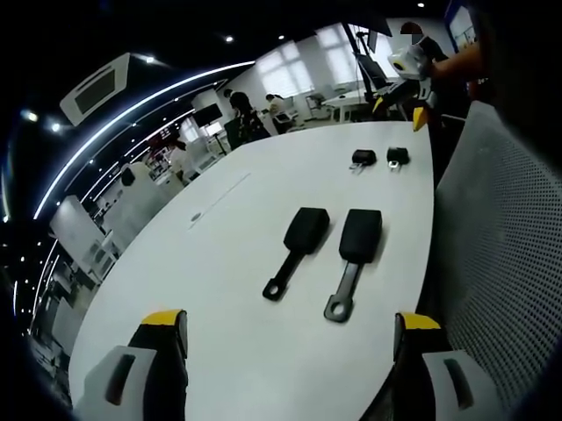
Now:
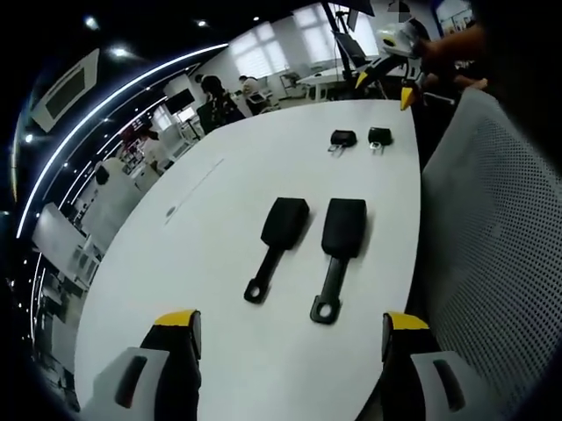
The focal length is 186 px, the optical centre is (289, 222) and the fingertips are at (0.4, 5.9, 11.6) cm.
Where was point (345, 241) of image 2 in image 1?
[361, 247]
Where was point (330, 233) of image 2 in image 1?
[347, 240]
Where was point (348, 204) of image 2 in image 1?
[365, 214]
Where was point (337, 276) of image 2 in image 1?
[352, 279]
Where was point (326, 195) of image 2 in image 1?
[345, 206]
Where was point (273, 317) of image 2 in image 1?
[289, 314]
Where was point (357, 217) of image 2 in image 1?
[373, 226]
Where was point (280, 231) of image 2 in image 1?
[301, 237]
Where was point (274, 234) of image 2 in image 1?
[295, 239]
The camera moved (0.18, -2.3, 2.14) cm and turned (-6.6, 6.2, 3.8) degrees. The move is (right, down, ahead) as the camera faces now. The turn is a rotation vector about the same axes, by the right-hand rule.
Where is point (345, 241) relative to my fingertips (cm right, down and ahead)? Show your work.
Match in image 1: (361, 247)
Lens distortion: small
With the camera's turn undone = (361, 247) rotated by (6.6, -6.2, -3.8) degrees = (339, 221)
Shift in y = 221 - 241 = -20 px
Pixels from centre = 221 - 222 = -1 px
Depth = (focal length * move down - pixels from centre * move ahead) / shift = (186 * (-2.3) - (-1) * 2.14) / (-20) = (-427.8 - (-2.14)) / (-20) = -425.66 / (-20) = 21.3 cm
Right of the camera ~ 6.7 cm
Down from the camera ~ 2.2 cm
Offset = (right, down, depth) - fingertips = (6.7, 2.2, 21.3) - (0.4, 5.9, 11.6) = (6.3, -3.7, 9.7) cm
Between the fingers? no
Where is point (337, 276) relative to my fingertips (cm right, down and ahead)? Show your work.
Match in image 1: (352, 279)
Lens distortion: small
With the camera's turn undone = (352, 279) rotated by (6.6, -6.2, -3.8) degrees = (332, 252)
Shift in y = 252 - 276 = -24 px
Pixels from centre = 252 - 222 = 30 px
Depth = (focal length * move down - pixels from centre * move ahead) / shift = (186 * (-2.3) - 30 * 2.14) / (-24) = (-427.8 - 64.2) / (-24) = -492 / (-24) = 20.5 cm
Right of the camera ~ 5.6 cm
Down from the camera ~ 6.3 cm
Offset = (right, down, depth) - fingertips = (5.6, 6.3, 20.5) - (0.4, 5.9, 11.6) = (5.2, 0.4, 8.9) cm
Between the fingers? no
